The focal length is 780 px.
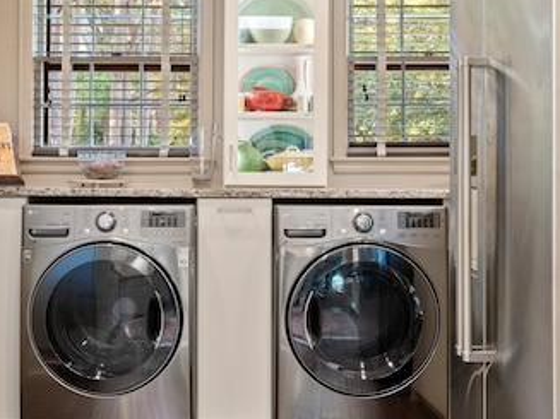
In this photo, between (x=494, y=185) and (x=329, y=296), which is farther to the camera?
(x=329, y=296)

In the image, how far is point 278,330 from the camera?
299cm

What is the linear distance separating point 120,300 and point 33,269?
1.16ft

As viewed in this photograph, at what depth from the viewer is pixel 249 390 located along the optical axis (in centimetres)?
305

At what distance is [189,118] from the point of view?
3.75 meters

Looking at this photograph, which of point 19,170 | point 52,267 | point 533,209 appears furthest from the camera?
point 19,170

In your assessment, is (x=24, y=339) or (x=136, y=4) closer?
(x=24, y=339)

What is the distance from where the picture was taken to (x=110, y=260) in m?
2.91

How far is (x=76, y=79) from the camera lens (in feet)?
12.2

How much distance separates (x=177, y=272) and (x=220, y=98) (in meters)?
1.12

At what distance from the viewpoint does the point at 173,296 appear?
2926mm

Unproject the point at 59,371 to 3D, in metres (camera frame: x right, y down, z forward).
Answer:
(-0.84, 0.61, 2.94)

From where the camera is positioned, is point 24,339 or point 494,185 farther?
point 24,339

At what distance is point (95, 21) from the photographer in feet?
12.1

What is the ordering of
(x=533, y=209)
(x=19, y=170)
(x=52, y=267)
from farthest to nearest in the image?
(x=19, y=170), (x=52, y=267), (x=533, y=209)

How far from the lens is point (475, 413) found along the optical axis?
196 centimetres

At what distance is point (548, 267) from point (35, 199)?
83.1 inches

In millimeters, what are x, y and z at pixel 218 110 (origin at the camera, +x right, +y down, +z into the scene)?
(-299, -481, 3723)

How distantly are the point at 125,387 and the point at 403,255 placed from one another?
1153 mm

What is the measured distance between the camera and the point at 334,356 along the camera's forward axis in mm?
2990

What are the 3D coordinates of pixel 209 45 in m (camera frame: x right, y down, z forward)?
(-0.34, -0.80, 3.71)

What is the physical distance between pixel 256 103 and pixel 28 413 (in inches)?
61.4

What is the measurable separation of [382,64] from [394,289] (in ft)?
4.15
